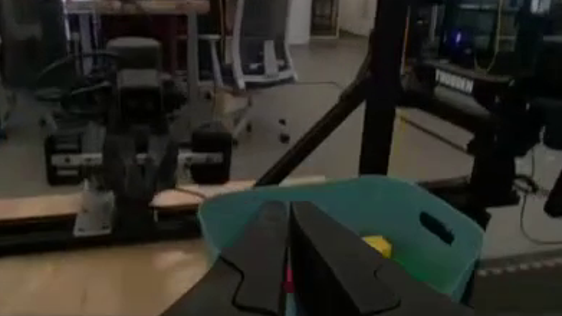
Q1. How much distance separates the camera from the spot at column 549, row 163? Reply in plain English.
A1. Looking through the camera, the spot at column 549, row 163 is about 338.8 centimetres away.

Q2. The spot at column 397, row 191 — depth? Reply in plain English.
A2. Measured from the camera, the spot at column 397, row 191 is 63.3 centimetres away.

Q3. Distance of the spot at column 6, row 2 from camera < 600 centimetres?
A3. Yes

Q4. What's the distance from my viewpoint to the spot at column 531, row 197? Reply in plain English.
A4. The distance from the camera to the spot at column 531, row 197 is 278.8 centimetres.

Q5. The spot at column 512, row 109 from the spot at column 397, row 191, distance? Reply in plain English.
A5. The spot at column 512, row 109 and the spot at column 397, row 191 are 29.3 centimetres apart.

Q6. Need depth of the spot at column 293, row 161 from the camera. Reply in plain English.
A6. The estimated depth of the spot at column 293, row 161 from the camera is 68.9 centimetres.

